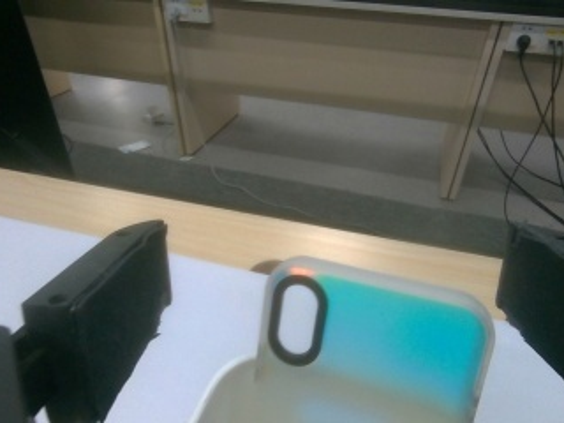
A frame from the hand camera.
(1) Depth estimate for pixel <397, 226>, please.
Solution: Roughly 1.4m.
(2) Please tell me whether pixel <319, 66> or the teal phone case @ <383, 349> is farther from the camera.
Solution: Pixel <319, 66>.
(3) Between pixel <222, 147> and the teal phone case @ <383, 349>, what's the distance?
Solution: Roughly 1.8m.
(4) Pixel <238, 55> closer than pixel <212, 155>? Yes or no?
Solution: Yes.
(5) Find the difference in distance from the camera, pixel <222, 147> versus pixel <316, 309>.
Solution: Roughly 1.8m.
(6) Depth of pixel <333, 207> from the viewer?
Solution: Roughly 1.5m.
